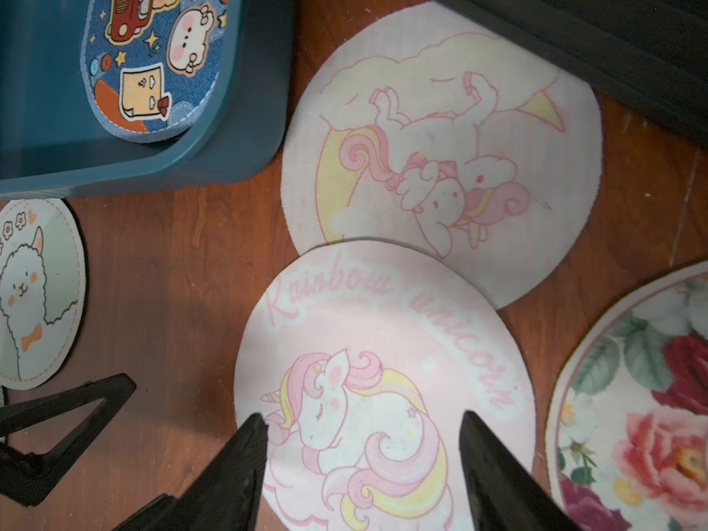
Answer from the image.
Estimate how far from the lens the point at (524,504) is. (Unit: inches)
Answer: The camera is 2.4 in from the point at (524,504).
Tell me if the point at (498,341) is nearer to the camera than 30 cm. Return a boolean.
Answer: True
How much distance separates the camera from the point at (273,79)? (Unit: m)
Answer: The camera is 0.165 m from the point at (273,79).
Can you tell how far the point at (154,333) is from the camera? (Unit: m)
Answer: Its depth is about 0.234 m.
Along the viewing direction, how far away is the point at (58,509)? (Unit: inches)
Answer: Around 10.5 in.
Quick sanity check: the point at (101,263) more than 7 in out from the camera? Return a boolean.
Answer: True
